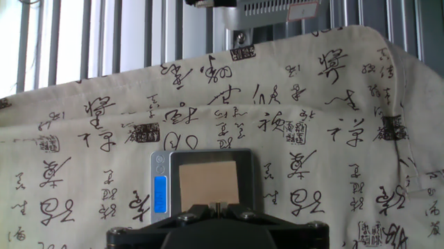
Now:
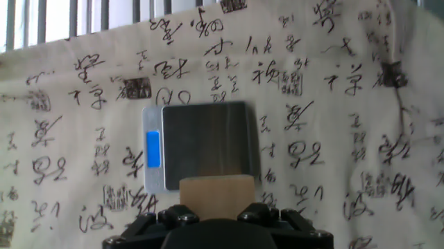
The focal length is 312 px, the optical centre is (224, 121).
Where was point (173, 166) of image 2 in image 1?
[180, 211]
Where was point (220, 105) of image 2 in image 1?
[227, 152]
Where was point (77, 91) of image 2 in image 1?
[87, 134]
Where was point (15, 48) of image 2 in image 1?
[26, 87]
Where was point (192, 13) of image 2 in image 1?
[202, 59]
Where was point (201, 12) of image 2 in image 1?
[211, 59]
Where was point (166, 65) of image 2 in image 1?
[177, 113]
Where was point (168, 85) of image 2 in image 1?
[177, 130]
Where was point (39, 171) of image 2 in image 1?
[47, 212]
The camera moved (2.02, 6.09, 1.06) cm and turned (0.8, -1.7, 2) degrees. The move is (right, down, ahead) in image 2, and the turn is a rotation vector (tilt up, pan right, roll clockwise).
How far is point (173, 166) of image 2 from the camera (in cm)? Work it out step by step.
In image 1: (180, 211)
Lens distortion: small
Corrected for the turn = (180, 211) rotated by (-0.8, 1.7, -2) degrees = (192, 217)
Parallax in y = 217 − 166 = 51 px
Pixels from centre = 217 − 121 = 96 px
Depth = (focal length × move down − pixels from centre × move ahead) / parallax = (312 × 6.09 − 96 × 1.06) / 51 = (1900.08 − 101.76) / 51 = 1798.32 / 51 = 35.3 cm
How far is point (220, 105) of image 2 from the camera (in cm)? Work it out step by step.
In image 1: (227, 152)
Lens distortion: small
Corrected for the turn = (227, 152) rotated by (-0.8, 1.7, -2) degrees = (237, 156)
Parallax in y = 156 − 105 = 51 px
Pixels from centre = 156 − 121 = 35 px
Depth = (focal length × move down − pixels from centre × move ahead) / parallax = (312 × 6.09 − 35 × 1.06) / 51 = (1900.08 − 37.1) / 51 = 1862.98 / 51 = 36.5 cm
